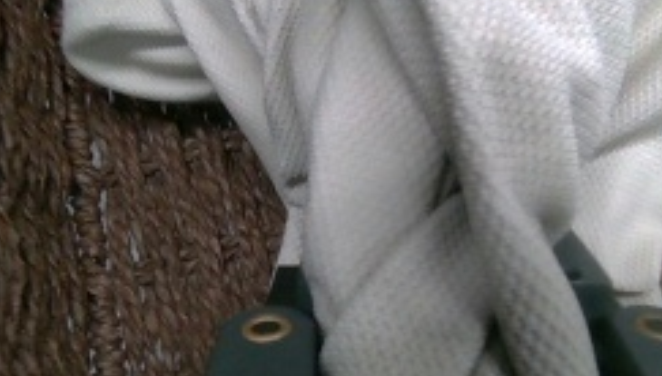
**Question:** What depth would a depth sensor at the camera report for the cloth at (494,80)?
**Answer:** 6.7 centimetres

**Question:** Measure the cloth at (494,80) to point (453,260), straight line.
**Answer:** 2.2 centimetres

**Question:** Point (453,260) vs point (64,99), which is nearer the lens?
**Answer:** point (453,260)

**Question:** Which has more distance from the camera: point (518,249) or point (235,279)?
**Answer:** point (235,279)

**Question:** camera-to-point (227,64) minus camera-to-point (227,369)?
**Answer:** 3.9 centimetres

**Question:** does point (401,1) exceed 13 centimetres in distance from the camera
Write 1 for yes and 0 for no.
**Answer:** 0

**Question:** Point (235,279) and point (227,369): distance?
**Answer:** 7.3 centimetres

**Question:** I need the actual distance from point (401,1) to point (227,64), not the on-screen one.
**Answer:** 4.5 centimetres

